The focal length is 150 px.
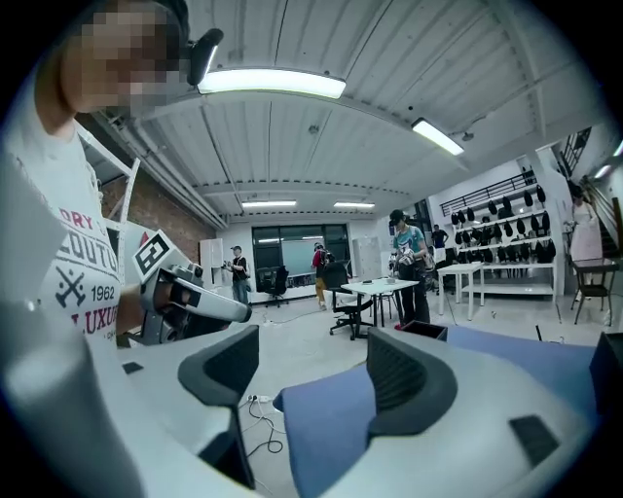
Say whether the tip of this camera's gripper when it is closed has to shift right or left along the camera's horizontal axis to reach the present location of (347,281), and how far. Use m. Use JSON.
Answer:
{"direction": "right", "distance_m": 0.592}

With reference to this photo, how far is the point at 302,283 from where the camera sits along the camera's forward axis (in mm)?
4415

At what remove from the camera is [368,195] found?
11.582 feet

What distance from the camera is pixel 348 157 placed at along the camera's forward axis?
228.5 cm

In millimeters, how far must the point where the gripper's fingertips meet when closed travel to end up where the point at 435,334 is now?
308

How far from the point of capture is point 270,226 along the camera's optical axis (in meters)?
4.461

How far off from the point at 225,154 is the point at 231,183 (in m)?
0.609

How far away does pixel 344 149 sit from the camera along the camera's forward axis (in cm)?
209.1

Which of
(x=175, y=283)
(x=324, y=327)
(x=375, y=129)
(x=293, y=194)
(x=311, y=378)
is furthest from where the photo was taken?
(x=293, y=194)

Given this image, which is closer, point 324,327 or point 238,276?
point 324,327

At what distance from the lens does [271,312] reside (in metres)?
3.352

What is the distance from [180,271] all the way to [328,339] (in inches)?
83.41

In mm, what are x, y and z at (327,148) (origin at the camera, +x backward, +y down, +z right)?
(-2052, -1659, 251)

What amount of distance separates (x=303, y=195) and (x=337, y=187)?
34.65 inches

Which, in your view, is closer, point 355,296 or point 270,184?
point 355,296

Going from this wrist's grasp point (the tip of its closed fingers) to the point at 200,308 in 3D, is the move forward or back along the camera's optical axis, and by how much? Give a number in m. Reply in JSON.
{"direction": "forward", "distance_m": 0.037}

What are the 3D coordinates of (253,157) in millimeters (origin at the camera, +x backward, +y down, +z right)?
(-2037, -1536, -938)

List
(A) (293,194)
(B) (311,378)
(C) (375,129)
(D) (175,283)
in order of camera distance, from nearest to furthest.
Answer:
(D) (175,283) → (B) (311,378) → (C) (375,129) → (A) (293,194)

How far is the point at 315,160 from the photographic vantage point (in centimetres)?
235.1

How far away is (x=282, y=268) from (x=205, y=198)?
8.987 ft

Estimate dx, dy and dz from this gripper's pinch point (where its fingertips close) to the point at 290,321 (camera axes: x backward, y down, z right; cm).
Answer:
(-259.3, 130.3, -40.8)

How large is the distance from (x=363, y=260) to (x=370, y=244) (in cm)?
57.6

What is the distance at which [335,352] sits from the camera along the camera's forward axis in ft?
5.030

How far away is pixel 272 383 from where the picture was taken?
106.2 centimetres

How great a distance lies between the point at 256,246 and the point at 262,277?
0.967m

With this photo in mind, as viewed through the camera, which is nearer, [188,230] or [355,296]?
[355,296]

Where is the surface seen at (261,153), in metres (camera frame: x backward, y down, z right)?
(-1.988, -1.558, -0.792)
